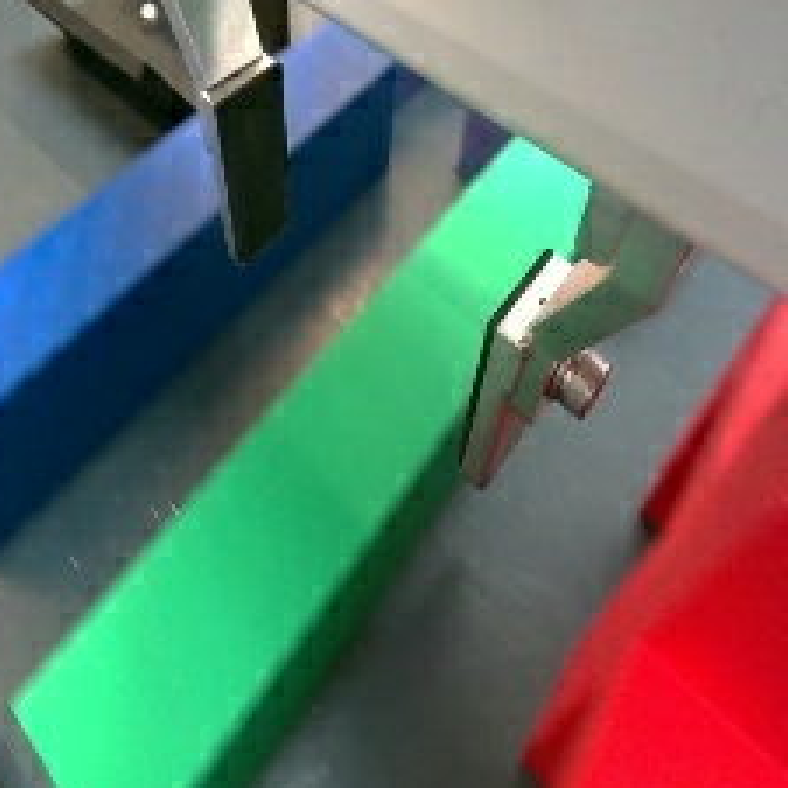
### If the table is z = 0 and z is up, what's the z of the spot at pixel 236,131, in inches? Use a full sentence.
Relative to the table, the height of the spot at pixel 236,131 is 2.5 inches.

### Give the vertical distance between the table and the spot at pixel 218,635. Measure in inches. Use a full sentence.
Measured up from the table, the spot at pixel 218,635 is at 1.4 inches.

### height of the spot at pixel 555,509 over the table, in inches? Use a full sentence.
Relative to the table, the height of the spot at pixel 555,509 is 0.0 inches.

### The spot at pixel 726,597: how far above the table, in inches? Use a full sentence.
The spot at pixel 726,597 is 3.3 inches above the table.

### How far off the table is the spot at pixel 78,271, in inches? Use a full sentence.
The spot at pixel 78,271 is 1.5 inches above the table.

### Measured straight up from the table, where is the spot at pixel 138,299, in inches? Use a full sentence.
The spot at pixel 138,299 is 1.3 inches above the table.

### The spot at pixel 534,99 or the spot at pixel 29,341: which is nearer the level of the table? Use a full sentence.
Of the spot at pixel 534,99 and the spot at pixel 29,341, the spot at pixel 29,341 is lower.

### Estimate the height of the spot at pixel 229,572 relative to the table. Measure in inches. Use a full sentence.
Measured up from the table, the spot at pixel 229,572 is at 1.4 inches.

